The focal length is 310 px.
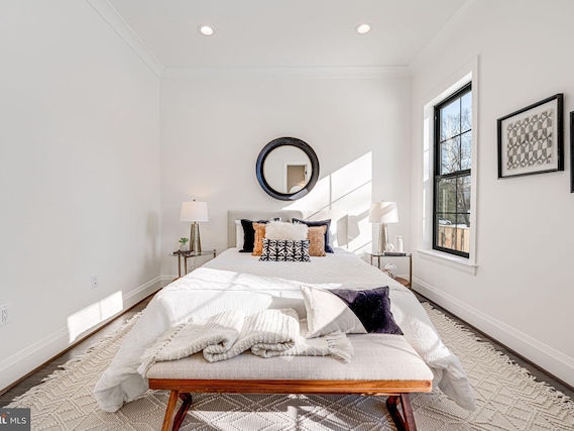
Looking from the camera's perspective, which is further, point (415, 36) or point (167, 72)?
point (167, 72)

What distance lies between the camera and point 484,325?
2.68 metres

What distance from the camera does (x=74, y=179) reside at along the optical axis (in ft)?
8.17

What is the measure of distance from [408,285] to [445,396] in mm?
1833

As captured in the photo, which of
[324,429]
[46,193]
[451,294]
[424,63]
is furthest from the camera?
[424,63]

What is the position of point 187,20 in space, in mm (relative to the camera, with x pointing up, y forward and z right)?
(1951, 3074, -1002)

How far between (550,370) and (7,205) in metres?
3.63

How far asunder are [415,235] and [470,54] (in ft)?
7.01

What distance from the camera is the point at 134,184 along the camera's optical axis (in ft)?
11.5

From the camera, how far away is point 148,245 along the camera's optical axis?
12.8ft

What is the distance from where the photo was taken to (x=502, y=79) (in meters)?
2.49

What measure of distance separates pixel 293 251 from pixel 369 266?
789 millimetres

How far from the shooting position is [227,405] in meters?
1.71

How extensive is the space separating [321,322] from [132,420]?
1.10 m

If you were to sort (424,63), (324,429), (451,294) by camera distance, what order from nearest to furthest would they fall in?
(324,429) → (451,294) → (424,63)

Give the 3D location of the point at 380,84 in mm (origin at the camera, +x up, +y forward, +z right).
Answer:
(1763, 4156, 1260)

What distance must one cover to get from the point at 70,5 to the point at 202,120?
6.16 feet

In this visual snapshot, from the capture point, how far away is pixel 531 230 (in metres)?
2.22

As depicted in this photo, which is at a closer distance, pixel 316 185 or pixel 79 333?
pixel 79 333

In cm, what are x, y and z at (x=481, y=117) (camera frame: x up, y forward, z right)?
(87, 277, 174)

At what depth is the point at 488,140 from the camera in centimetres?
269

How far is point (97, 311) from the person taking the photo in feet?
9.17

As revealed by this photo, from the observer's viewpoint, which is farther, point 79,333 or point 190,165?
point 190,165
